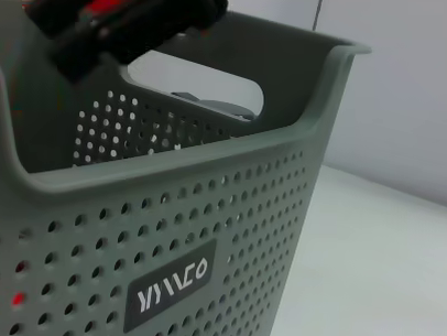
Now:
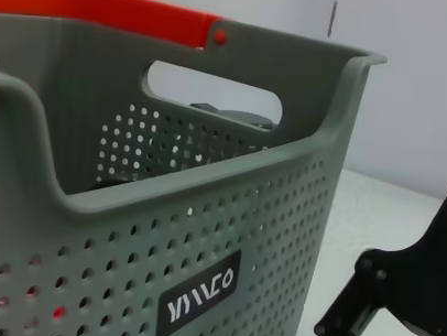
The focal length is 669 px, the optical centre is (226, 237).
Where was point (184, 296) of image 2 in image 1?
[155, 286]
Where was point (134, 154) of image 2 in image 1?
[112, 142]
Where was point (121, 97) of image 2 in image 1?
[99, 83]
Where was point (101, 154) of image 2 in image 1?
[78, 141]
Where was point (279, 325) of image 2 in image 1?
[254, 319]
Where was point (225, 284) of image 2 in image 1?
[198, 275]
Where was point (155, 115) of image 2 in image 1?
[134, 102]
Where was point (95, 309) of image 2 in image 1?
[59, 296]
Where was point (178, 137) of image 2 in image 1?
[157, 125]
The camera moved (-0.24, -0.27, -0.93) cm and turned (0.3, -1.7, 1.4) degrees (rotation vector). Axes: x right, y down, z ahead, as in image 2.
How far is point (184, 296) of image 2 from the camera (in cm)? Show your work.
Same point in image 1: (155, 286)
Lens distortion: small
Without the rotation = (155, 286) rotated by (-0.3, 1.7, -1.4) degrees = (176, 291)
Shift in x = 176 - 184 = -8 px, too small to triangulate
Depth by eye ≈ 25.8 cm
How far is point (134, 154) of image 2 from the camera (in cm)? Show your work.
Same point in image 1: (112, 142)
Lens distortion: small
Without the rotation = (112, 142) rotated by (-0.3, 1.7, -1.4) degrees = (130, 149)
Shift in y = 149 - 154 = -5 px, too small to triangulate
Depth by eye ≈ 49.4 cm
